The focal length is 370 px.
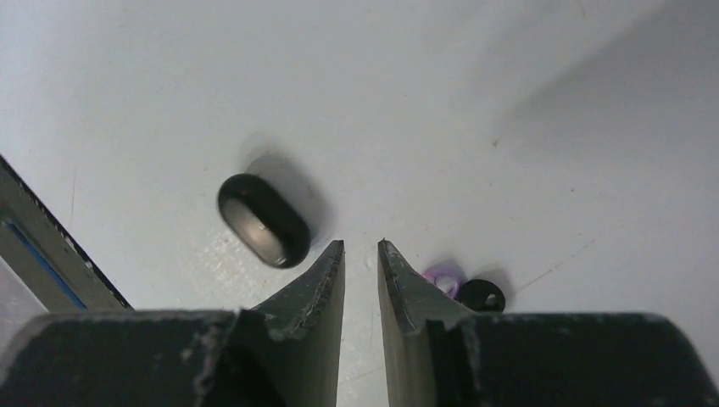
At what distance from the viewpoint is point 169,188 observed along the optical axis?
0.857 ft

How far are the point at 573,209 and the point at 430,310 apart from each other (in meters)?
0.13

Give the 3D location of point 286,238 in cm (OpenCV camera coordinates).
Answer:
(-4.4, 2.0, 21.2)

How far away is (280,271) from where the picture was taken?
25.2 cm

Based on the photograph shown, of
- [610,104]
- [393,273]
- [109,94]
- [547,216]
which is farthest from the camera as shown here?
[109,94]

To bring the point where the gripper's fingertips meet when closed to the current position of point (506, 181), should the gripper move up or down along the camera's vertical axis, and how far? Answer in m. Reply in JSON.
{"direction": "up", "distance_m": 0.028}

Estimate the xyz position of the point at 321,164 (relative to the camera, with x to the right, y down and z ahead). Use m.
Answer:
(-0.023, -0.023, 0.209)

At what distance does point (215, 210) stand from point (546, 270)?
209mm

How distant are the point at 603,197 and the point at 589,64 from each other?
0.06 m

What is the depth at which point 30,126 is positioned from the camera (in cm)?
29.4

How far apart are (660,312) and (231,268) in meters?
0.26

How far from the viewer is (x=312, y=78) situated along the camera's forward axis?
192mm

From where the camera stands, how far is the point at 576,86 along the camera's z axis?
151 mm

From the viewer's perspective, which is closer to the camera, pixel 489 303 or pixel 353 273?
pixel 489 303

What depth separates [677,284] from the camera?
0.17 meters

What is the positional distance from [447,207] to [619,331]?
0.523ft

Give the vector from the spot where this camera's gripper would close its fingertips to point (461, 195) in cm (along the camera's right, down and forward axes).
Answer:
(5.1, -2.2, 3.6)

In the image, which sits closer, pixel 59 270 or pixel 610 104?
pixel 610 104

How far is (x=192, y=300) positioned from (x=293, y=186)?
0.16m

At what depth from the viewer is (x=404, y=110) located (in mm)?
181

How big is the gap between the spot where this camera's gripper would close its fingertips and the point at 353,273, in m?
0.08

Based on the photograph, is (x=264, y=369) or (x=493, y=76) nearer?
(x=264, y=369)

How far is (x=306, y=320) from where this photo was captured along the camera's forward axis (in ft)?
0.23

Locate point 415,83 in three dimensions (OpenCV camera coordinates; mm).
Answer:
(25, -58, 174)

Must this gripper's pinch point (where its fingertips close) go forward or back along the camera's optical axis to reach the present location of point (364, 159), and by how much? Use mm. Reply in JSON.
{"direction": "forward", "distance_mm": 49}

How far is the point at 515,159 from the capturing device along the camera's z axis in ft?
0.56

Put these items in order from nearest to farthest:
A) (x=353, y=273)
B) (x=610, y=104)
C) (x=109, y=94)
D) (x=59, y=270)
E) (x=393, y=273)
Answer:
(x=393, y=273), (x=610, y=104), (x=353, y=273), (x=109, y=94), (x=59, y=270)
